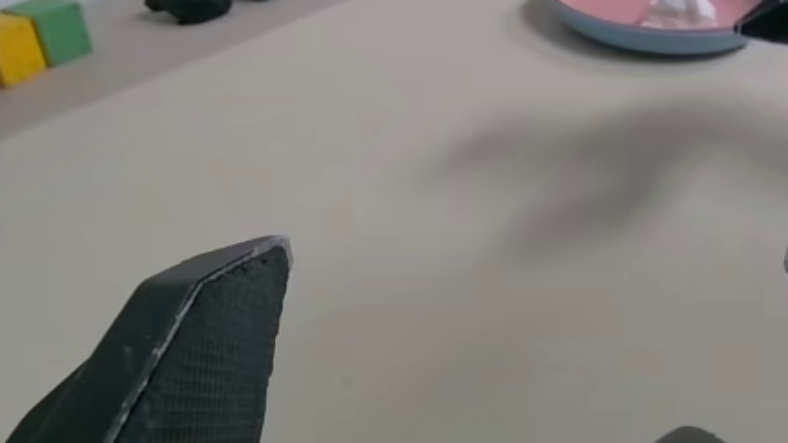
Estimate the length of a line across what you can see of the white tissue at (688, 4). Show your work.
True size ≈ 4.8 cm
Opposite edges: (650, 4), (712, 4)
Size in the image = 712 - 650 = 62 px
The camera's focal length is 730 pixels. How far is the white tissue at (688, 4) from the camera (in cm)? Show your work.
Distance from the camera = focal length · true size / size in the image = 730 · 4.8 / 62 = 56.5 cm
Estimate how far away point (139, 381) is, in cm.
6.3
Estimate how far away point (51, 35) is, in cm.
53.3
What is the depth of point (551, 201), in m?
0.382
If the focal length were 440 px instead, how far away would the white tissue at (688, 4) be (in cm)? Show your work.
Distance from the camera = focal length · true size / size in the image = 440 · 4.8 / 62 = 34.1 cm
